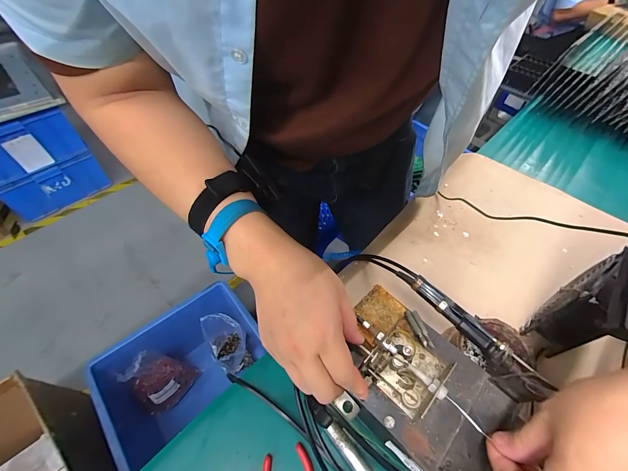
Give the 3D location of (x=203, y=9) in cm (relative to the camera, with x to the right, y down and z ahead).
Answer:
(-7.1, -14.7, 18.8)

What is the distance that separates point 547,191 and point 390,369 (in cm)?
51.1

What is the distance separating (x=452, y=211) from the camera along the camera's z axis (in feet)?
1.676

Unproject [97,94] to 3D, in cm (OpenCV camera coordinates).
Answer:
(-20.1, -13.1, 26.9)

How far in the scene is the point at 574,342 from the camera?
33.8cm

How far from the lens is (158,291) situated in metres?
1.199

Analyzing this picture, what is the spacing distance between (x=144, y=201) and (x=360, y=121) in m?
1.578

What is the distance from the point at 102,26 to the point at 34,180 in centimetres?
151.4

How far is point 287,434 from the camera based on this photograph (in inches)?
12.40

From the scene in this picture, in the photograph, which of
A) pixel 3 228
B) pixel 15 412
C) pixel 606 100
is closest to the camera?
pixel 606 100

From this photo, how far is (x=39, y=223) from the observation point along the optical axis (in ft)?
4.597

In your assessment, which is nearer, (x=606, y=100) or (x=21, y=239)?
(x=606, y=100)

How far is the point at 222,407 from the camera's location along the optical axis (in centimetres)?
32.9

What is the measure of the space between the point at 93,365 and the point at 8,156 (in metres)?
1.008

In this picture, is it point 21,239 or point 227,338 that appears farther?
point 21,239

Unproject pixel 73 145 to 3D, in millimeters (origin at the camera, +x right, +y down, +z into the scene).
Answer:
(-1069, -398, 1289)

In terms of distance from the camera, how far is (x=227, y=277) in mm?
1256

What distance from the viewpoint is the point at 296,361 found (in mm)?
238

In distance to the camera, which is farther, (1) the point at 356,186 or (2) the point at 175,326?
(2) the point at 175,326

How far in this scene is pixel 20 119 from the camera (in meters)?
1.094

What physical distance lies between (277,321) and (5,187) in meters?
1.616

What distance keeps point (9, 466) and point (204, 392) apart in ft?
1.584

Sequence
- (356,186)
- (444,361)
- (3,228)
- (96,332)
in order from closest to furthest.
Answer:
1. (444,361)
2. (356,186)
3. (96,332)
4. (3,228)
